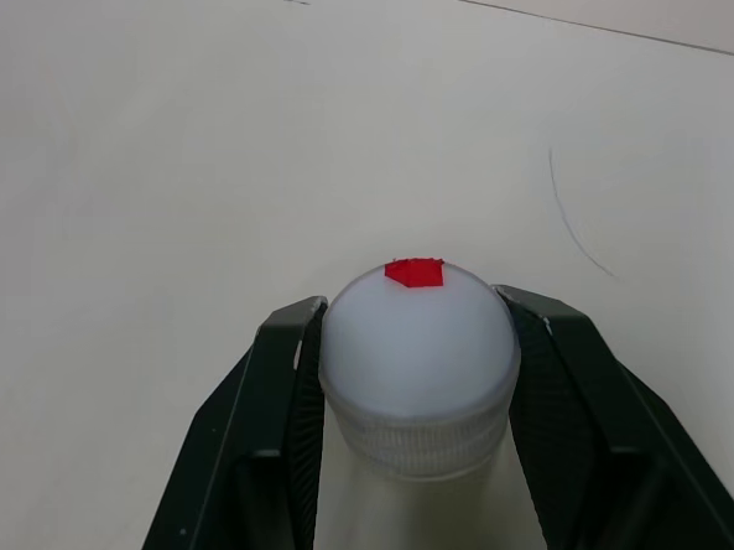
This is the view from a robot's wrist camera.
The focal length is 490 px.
**Question:** Is the cap at (418, 338) out past 4.8 centimetres from the camera? Return a boolean.
**Answer:** true

**Question:** In this image, is the spot at pixel (296, 349) over 10 centimetres away from the camera? Return a boolean.
**Answer:** false

**Question:** From this vantage point, how far off is the spot at pixel (384, 346)?
**Answer:** 7.9 centimetres

**Question:** What distance separates the spot at pixel (384, 346) from the cap at (418, 338)?
**Answer:** 0.6 centimetres

**Question:** Could you estimate how far the spot at pixel (470, 387) is from the camera?
**Answer:** 7.4 centimetres

